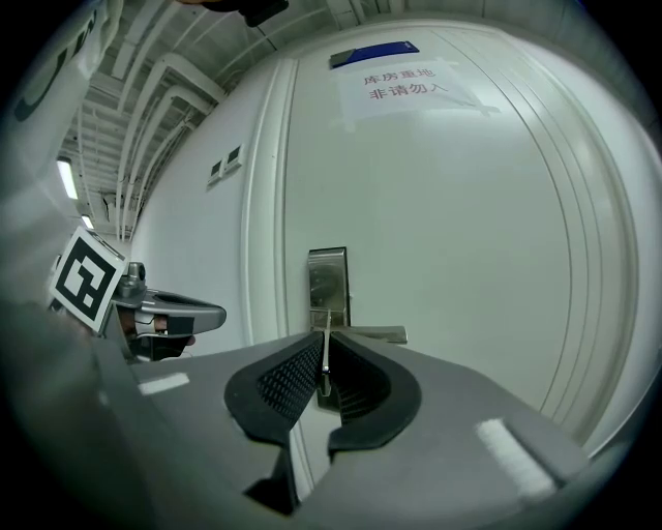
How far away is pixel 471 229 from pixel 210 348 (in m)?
0.742

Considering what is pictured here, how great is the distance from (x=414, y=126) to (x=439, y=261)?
0.802 feet

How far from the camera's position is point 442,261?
0.197m

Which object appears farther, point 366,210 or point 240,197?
point 240,197

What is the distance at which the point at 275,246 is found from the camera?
308mm

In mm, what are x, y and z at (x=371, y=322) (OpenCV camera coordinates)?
(64, 95, 229)

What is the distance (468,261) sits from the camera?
182 mm

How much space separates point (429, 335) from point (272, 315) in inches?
11.20

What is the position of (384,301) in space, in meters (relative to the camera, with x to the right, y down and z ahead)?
(0.080, 0.061, 0.225)

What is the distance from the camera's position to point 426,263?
20.5cm

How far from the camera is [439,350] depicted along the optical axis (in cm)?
18.9

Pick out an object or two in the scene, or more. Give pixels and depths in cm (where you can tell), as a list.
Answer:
- key (326, 352)
- lock plate (328, 280): 25.1 cm

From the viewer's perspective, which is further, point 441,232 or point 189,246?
point 189,246

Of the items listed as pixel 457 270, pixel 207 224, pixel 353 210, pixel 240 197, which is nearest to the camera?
pixel 457 270

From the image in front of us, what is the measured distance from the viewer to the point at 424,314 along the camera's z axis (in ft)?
0.662

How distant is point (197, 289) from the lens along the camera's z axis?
44.9 cm

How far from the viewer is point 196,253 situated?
461mm

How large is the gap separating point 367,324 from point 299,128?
44.4 centimetres
